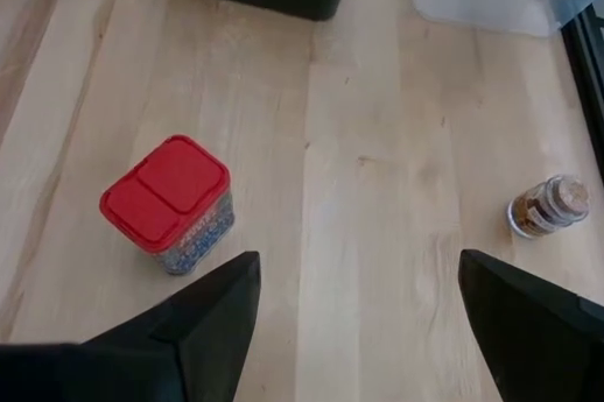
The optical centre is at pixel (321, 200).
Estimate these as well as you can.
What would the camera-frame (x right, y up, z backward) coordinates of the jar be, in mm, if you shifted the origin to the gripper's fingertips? [169, 13, -188]
